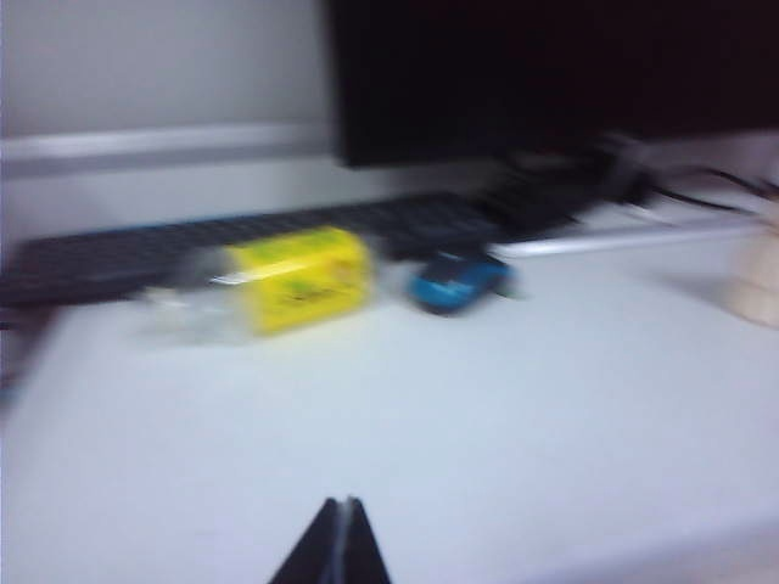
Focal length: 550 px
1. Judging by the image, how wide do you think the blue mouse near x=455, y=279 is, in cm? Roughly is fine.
4
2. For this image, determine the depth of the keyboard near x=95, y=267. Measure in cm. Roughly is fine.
46
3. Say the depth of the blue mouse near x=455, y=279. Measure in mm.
409
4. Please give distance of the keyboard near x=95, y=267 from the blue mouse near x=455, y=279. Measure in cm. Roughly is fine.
30
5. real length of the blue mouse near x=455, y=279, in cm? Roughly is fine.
8
